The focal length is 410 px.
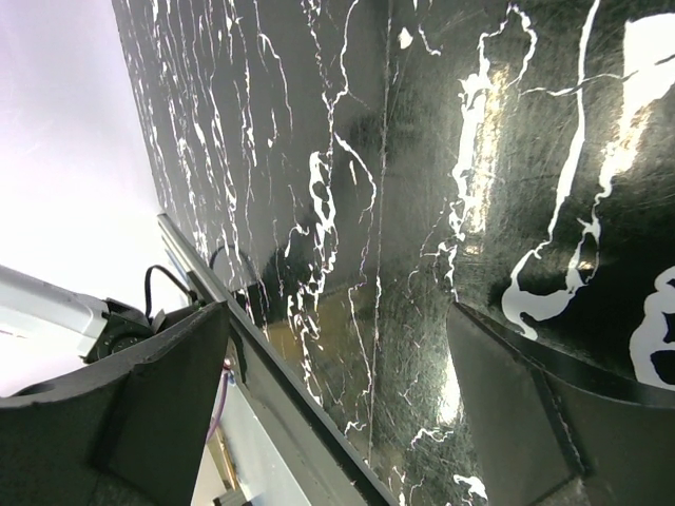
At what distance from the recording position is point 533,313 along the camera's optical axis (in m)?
0.13

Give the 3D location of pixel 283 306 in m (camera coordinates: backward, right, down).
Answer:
(-0.331, -0.047, 0.039)

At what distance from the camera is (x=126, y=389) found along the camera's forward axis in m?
0.08

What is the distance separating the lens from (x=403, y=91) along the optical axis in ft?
0.50

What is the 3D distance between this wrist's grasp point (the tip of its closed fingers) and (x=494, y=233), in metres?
0.06

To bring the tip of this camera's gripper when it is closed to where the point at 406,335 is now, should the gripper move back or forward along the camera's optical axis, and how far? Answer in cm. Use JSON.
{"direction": "forward", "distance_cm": 4.8}

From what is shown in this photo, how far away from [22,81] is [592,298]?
73.7 centimetres

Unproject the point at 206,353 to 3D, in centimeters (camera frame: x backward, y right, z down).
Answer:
(-12.3, -4.0, 2.9)

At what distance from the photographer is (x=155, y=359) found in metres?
0.09

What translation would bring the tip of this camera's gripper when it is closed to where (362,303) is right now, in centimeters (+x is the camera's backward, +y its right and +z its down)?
(-7.4, 1.3, 0.5)

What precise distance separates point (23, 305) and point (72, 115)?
34.0cm

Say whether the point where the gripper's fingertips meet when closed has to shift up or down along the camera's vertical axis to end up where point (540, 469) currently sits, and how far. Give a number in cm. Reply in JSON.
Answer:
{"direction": "down", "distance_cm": 2.3}

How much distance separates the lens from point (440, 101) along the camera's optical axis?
14.0 cm

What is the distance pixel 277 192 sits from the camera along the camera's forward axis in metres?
0.28

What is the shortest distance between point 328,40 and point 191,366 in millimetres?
148

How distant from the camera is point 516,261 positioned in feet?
0.44

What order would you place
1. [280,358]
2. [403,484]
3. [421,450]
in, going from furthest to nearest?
1. [280,358]
2. [403,484]
3. [421,450]

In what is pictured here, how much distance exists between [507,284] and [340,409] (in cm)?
19.3

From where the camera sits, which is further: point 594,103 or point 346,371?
point 346,371

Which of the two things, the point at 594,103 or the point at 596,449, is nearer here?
the point at 596,449

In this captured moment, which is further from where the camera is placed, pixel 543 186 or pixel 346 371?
pixel 346 371

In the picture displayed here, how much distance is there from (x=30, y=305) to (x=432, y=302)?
0.44 metres

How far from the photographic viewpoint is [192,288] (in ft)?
2.00

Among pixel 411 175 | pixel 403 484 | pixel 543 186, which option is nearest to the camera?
pixel 543 186

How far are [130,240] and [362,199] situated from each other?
26.56 inches

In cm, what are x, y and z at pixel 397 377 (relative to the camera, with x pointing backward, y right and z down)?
(-21.6, 2.9, 6.3)

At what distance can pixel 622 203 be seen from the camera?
4.00 inches
